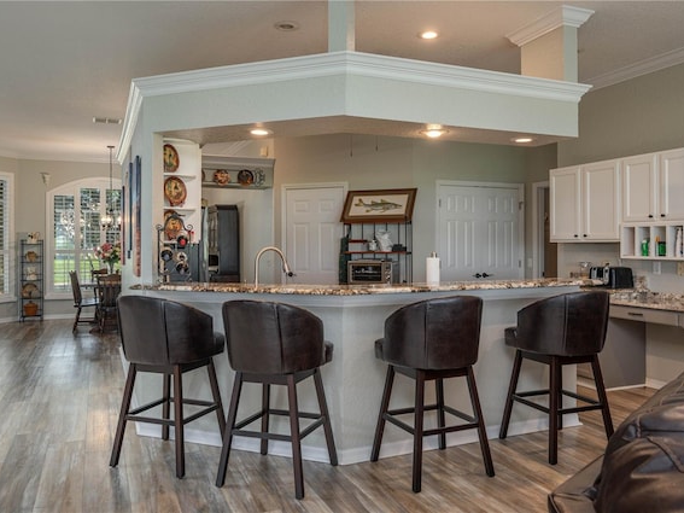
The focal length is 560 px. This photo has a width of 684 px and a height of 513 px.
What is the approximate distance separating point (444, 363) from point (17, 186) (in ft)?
30.1

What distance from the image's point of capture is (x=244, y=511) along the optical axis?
2.63 metres

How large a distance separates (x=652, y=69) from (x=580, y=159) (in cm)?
101

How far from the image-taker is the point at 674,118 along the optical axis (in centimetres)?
461

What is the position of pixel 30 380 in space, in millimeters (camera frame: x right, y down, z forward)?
(-2921, 1166, 5244)

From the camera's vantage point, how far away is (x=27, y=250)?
961cm

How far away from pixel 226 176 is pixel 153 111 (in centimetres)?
289

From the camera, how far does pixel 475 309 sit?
297cm

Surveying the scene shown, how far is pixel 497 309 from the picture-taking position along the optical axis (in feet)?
12.0

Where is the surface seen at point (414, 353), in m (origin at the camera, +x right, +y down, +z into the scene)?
(0.38, 0.50, 2.90)

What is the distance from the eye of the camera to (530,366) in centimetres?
377

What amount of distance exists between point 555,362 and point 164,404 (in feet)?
7.97

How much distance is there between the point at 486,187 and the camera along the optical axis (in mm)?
6768

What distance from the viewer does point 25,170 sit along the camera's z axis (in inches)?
379

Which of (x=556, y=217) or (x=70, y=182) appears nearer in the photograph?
(x=556, y=217)

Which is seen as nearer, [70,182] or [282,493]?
[282,493]

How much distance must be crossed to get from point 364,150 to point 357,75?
11.1 ft

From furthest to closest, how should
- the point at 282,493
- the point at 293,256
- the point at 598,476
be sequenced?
the point at 293,256 > the point at 282,493 > the point at 598,476

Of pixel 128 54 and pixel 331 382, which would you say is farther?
pixel 128 54

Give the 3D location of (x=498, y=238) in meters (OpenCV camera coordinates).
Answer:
(1.92, -0.22, 6.83)

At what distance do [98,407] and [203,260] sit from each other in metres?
3.20

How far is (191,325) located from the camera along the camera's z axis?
3.07 metres

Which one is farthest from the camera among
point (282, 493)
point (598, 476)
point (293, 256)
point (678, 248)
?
point (293, 256)
